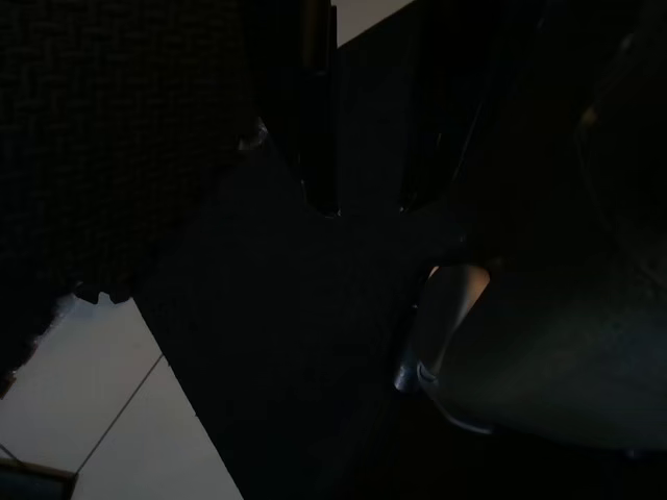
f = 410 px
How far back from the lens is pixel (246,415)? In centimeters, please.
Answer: 55.6 centimeters
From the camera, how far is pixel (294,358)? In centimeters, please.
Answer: 57.1 centimeters
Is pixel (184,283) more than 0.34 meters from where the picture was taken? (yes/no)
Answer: yes
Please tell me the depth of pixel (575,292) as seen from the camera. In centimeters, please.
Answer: 13.2 centimeters
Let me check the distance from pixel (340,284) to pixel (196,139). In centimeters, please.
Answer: 28.7 centimeters
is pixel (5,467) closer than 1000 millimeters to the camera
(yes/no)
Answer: yes
